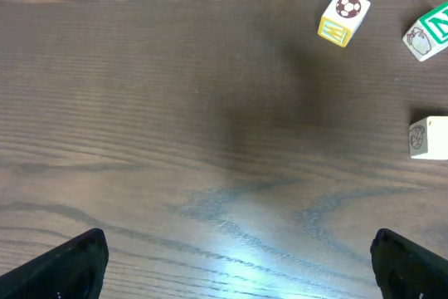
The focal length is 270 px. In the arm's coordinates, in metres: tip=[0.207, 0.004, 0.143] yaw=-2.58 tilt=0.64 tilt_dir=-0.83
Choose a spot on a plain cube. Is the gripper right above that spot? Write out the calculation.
Plain cube: pixel (440, 133)
Where the gripper would land: (256, 215)
Error right in the picture ≈ 0.142 m
Error up in the picture ≈ 0.066 m
Picture right, in the arm's axes = (cos(yaw), sin(yaw)) = (cos(-2.58), sin(-2.58)) = (-0.846, -0.533)
Picture up, in the arm's axes = (-sin(yaw), cos(yaw)) = (0.533, -0.846)
Move = error right × picture right + error up × picture up = 0.142 × (-0.846, -0.533) + 0.066 × (0.533, -0.846) = (-0.085, -0.132) m
Target = tip + move = (0.207, 0.004) + (-0.085, -0.132) = (0.122, -0.128) m
Distance to move = √((-0.085)² + (-0.132)²) = 0.157 m
Lined up (within 0.02 m)? 0.157 ≥ 0.02, so no
